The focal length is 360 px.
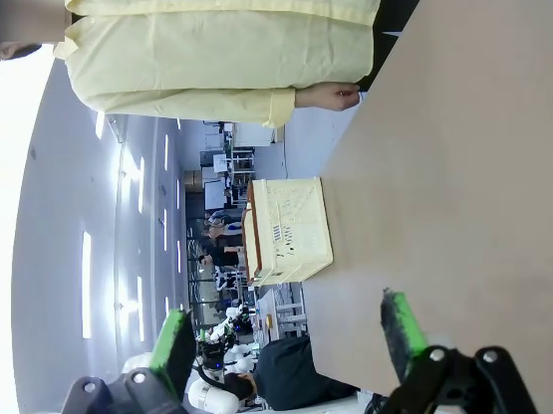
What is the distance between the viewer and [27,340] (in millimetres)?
2036

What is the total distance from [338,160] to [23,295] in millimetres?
2464

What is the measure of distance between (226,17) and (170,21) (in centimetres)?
10.0

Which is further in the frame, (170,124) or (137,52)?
(170,124)

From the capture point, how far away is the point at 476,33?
0.35 meters

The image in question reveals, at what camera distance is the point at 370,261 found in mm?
725

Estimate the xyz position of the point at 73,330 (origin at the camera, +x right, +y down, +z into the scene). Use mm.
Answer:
(-1921, 1154, 2851)

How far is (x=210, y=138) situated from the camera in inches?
217.05

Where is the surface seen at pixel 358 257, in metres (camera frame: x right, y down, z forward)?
(0.183, 0.113, 0.786)

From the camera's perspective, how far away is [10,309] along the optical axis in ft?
6.14

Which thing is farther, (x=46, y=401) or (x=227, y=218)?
(x=227, y=218)

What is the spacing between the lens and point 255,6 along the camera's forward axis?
565 millimetres

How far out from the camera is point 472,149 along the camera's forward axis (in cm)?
39.5

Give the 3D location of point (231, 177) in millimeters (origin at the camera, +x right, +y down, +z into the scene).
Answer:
(-685, -448, 5419)

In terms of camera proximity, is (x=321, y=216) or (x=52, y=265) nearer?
(x=321, y=216)

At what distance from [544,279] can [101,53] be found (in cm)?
75.1

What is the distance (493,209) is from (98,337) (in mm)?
4045

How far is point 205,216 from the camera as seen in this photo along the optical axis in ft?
17.58

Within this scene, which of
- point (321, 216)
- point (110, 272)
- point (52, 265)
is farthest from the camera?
point (110, 272)

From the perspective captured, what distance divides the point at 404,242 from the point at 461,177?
0.19 metres

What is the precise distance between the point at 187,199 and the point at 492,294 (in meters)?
5.25

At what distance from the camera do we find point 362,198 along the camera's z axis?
0.74m

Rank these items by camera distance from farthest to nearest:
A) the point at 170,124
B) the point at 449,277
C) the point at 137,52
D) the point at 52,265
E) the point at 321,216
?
the point at 170,124 > the point at 52,265 > the point at 321,216 > the point at 137,52 > the point at 449,277
